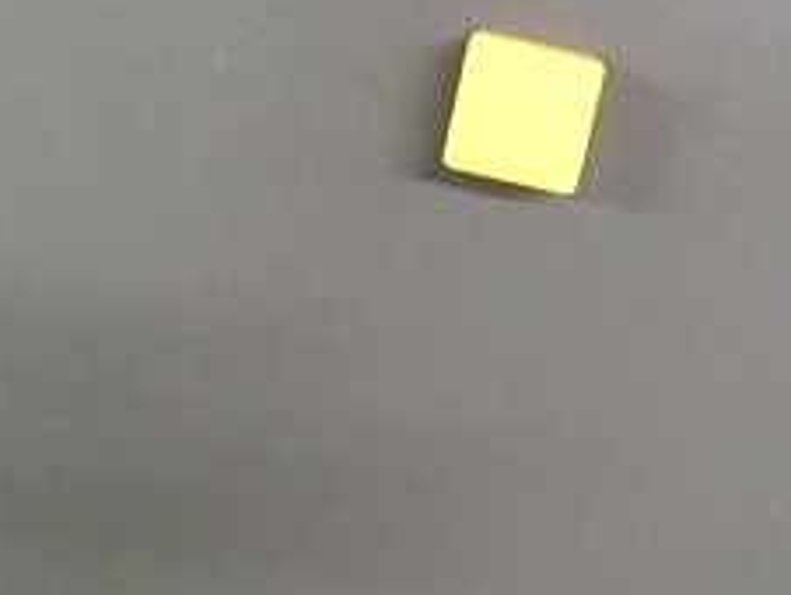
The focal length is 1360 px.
The small yellow block has a width of 5 cm.
